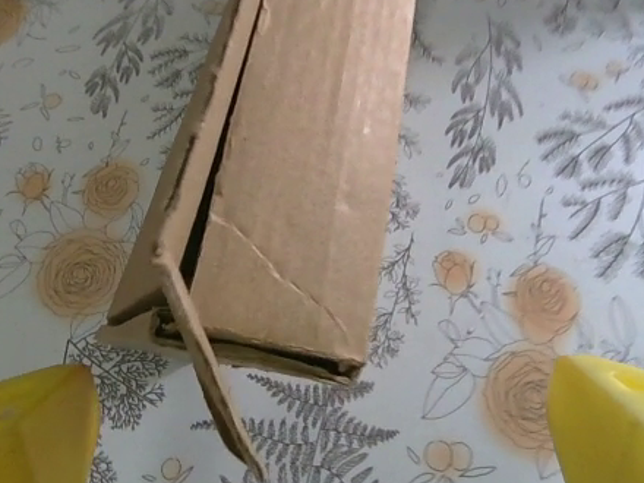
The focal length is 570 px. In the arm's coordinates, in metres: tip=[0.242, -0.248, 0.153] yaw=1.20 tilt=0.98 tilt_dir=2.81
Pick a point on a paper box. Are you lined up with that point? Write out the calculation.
Paper box: at (322, 123)
Spot straight below the gripper: (342, 457)
Offset right in the picture ≈ 0.001 m
Offset up in the picture ≈ 0.050 m
Picture right, in the arm's axes = (cos(yaw), sin(yaw)) = (cos(1.20), sin(1.20)) = (0.362, 0.932)
Picture up, in the arm's axes = (-sin(yaw), cos(yaw)) = (-0.932, 0.362)
Move = offset right · picture right + offset up · picture up = 0.001 · (0.362, 0.932) + 0.050 · (-0.932, 0.362) = (-0.046, 0.019) m
New position = tip + move = (0.242, -0.248) + (-0.046, 0.019) = (0.196, -0.229) m
Length of the move = √((-0.046)² + 0.019²) = 0.050 m
Lined up (within 0.02 m)? 0.050 ≥ 0.02, so no
